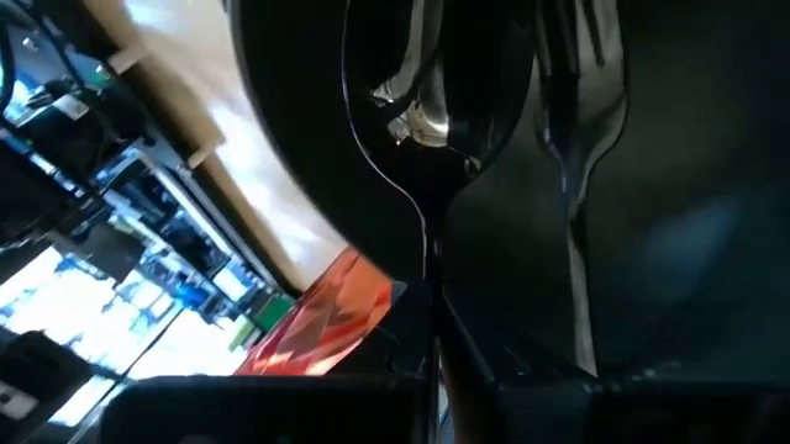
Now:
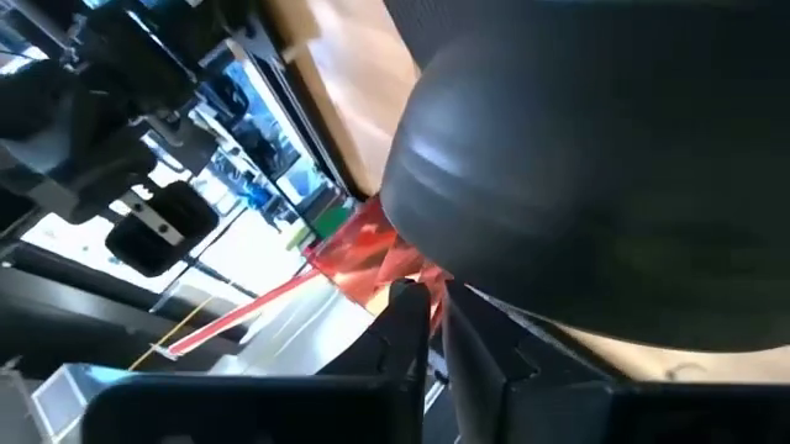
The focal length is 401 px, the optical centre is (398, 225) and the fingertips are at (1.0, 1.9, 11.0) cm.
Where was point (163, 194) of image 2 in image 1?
[15, 343]
